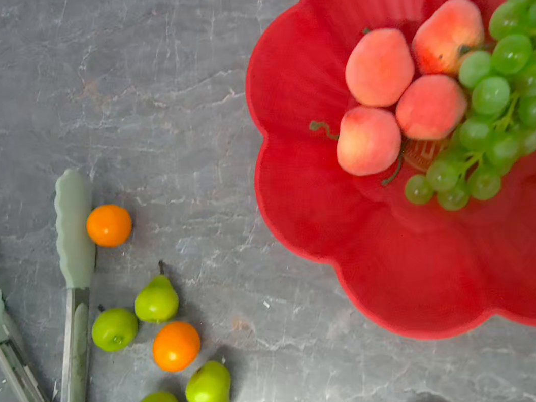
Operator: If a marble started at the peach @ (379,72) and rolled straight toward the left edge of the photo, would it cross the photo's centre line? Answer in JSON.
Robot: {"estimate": "yes"}
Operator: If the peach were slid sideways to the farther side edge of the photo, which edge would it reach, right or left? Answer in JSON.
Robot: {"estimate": "left"}
